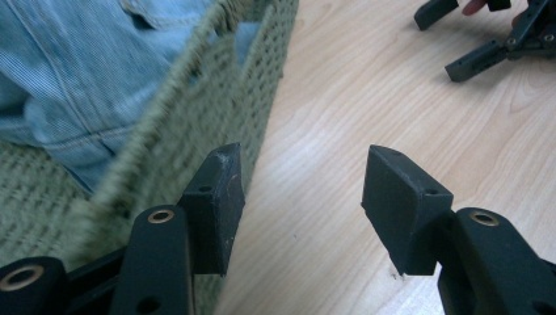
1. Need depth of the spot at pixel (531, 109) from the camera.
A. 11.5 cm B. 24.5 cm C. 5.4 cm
B. 24.5 cm
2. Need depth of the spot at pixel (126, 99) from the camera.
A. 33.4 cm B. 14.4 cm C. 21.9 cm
B. 14.4 cm
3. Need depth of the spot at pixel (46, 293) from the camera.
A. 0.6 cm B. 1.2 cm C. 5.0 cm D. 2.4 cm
C. 5.0 cm
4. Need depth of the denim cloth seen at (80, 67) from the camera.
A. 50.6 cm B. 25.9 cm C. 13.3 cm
C. 13.3 cm
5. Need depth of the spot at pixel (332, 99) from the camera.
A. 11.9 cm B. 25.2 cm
B. 25.2 cm
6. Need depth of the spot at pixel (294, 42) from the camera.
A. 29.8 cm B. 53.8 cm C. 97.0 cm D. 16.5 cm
A. 29.8 cm
